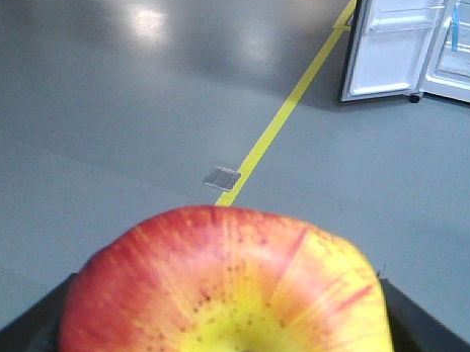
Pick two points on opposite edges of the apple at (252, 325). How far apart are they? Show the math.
Actual span ≈ 6.1 cm
Opposite edges: (61, 325), (388, 325)
Span in pixels = 388 − 61 = 327 px
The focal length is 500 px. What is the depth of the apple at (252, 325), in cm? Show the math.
Distance = focal length × actual span / span in pixels = 500 × 6.1 / 327 = 9.3 cm
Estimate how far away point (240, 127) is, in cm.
214.5
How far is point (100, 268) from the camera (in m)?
0.10
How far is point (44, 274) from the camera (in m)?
1.57
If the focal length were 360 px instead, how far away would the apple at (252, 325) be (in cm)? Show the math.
Distance = focal length × actual span / span in pixels = 360 × 6.1 / 327 = 6.7 cm
